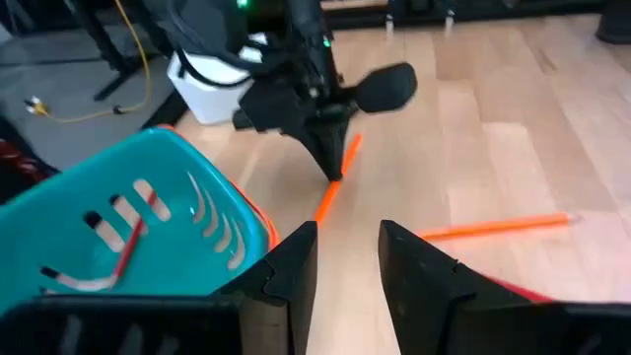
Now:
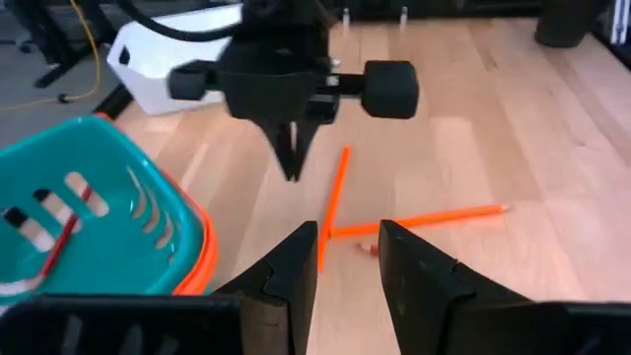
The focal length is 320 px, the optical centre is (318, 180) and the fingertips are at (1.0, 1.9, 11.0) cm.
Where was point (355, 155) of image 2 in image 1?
[406, 163]
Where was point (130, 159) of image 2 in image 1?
[196, 167]
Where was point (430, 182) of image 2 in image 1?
[486, 191]
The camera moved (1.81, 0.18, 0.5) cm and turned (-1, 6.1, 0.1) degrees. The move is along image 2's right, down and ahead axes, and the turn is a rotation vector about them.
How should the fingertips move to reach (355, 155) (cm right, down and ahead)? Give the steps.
In image 1: (406, 163)
Lens distortion: small
Without the rotation = (406, 163) rotated by (1, -6.1, -0.1) degrees = (370, 158)
Parallax in x = 370 − 355 = 15 px
Pixels from centre = 370 − 318 = 52 px
Depth = (focal length × move right − pixels from centre × move ahead) / parallax = (320 × 1.81 − 52 × 0.5) / 15 = (579.2 − 26) / 15 = 553.2 / 15 = 36.9 cm
Right of the camera = (x − centre x) × depth / focal length = (355 − 318) × 36.9 / 320 = 4.3 cm
Down from the camera = (y − centre y) × depth / focal length = (155 − 180) × 36.9 / 320 = -2.9 cm
From the fingertips = (right, down, depth) − fingertips = (4.3, -2.9, 36.9) − (1.0, 1.9, 11.0) = (3.3, -4.8, 25.9) cm
Is that point where the fingertips would close? no
